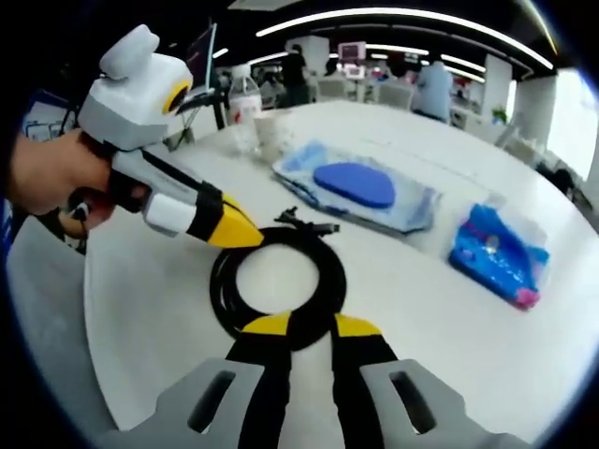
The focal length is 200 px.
What is the depth value of pixel (307, 297)?
(A) 6.7 cm
(B) 14.1 cm
Answer: (B)
What's the depth of pixel (179, 185) in this frame?
(A) 1.9 cm
(B) 6.0 cm
(C) 3.3 cm
(D) 10.6 cm
Answer: (D)
What's the camera depth reading for pixel (229, 156)?
(A) 35.5 cm
(B) 49.9 cm
Answer: (A)
How far away does the coil @ (281, 281) sit from the point where this was shot?
(A) 15.3 cm
(B) 27.1 cm
Answer: (A)
